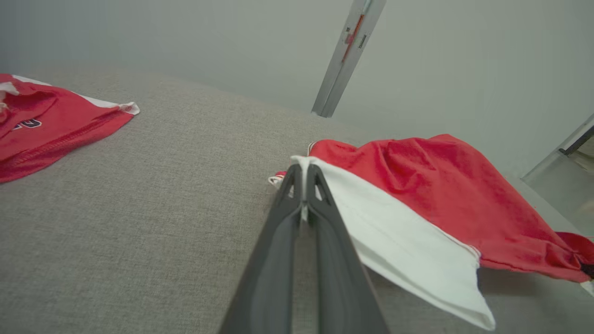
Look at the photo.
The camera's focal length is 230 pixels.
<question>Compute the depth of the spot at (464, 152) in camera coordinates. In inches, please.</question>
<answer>around 12.2 in</answer>
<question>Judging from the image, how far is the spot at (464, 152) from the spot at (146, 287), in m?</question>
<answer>around 0.385 m</answer>
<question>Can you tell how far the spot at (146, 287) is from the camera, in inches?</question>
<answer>around 5.8 in</answer>
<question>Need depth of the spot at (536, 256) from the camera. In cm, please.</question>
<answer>around 23.1 cm</answer>
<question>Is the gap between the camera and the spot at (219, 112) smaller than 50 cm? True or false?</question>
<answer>true</answer>
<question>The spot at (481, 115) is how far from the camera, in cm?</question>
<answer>around 78.2 cm</answer>
